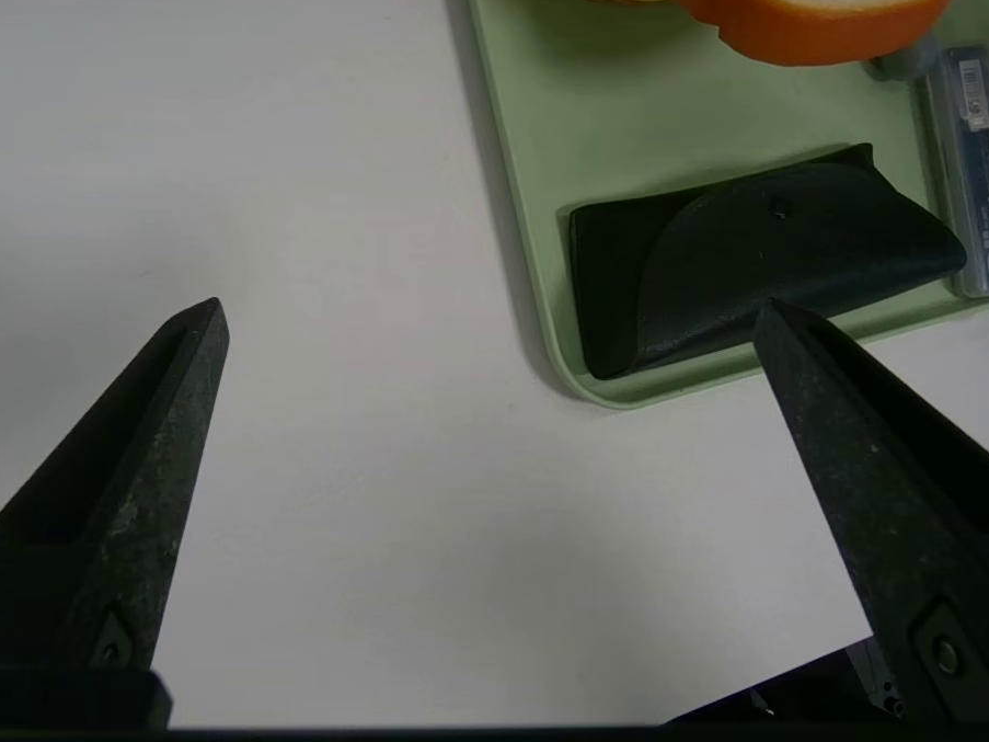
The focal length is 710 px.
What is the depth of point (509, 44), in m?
0.30
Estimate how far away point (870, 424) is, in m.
0.09
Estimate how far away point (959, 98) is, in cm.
33.8
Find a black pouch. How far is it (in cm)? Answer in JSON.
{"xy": [802, 233], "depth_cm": 28.8}
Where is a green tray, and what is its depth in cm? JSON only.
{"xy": [641, 113], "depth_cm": 31.2}
